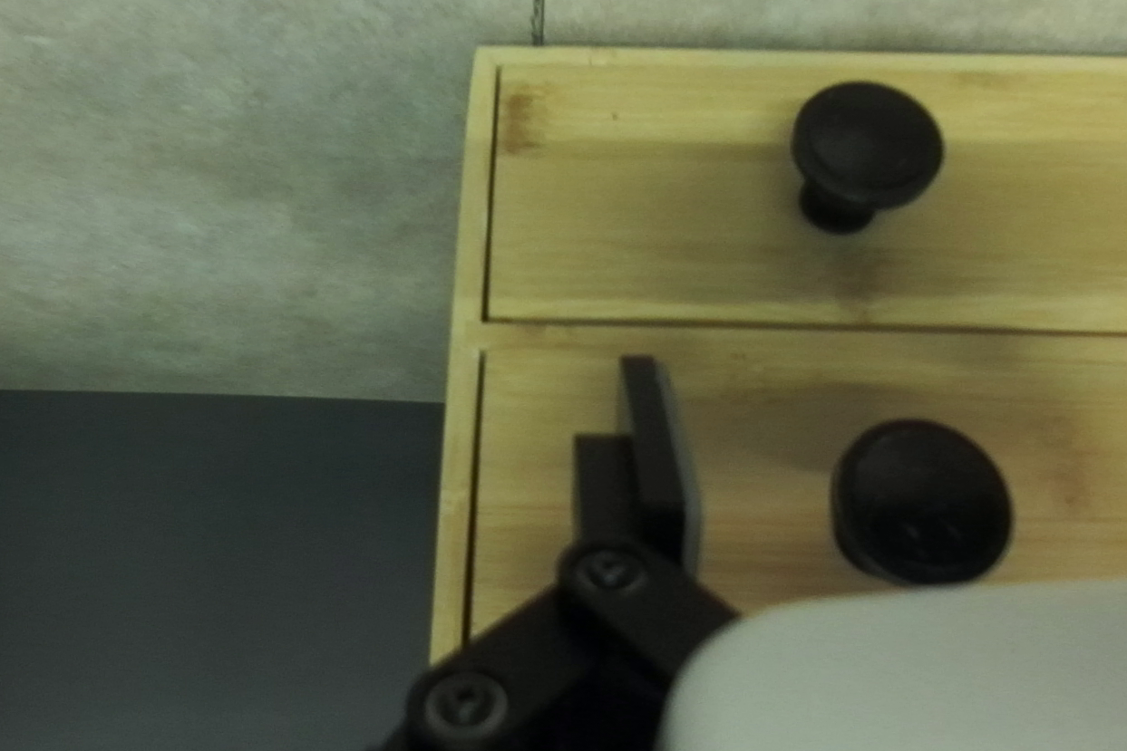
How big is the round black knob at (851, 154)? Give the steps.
True span ≈ 3.1 cm
Edges: (804, 180), (928, 112)
Apparent span = sqrt((928 - 804)^2 + (180 - 112)^2) = 141 px
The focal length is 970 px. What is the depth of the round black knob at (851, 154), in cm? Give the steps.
Depth = focal length * true span / apparent span = 970 * 3.1 / 141 = 21.3 cm
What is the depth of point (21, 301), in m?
0.389
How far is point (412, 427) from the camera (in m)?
0.495
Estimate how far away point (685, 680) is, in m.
0.078
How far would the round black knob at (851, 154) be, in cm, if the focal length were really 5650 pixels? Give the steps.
Depth = focal length * true span / apparent span = 5650 * 3.1 / 141 = 124.2 cm
